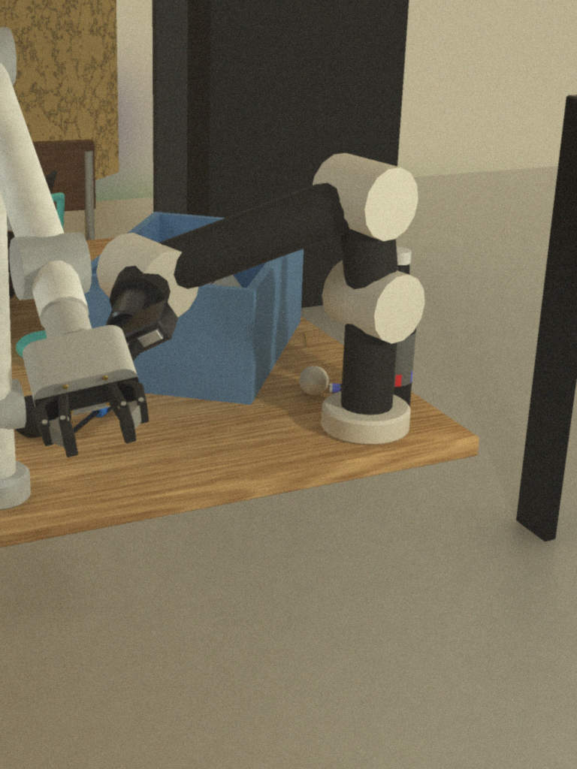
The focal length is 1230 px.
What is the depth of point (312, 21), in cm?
450.8
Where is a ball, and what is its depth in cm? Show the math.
Position in the image: (314, 380)
Endpoints: (314, 366), (314, 394)
Span in pixels = 394 - 366 = 28 px
Physical span ≈ 4.1 cm
Distance = focal length * physical span / span in pixels = 1230 * 4.1 / 28 = 180.1 cm
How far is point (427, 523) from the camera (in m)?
3.294
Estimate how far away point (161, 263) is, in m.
1.545
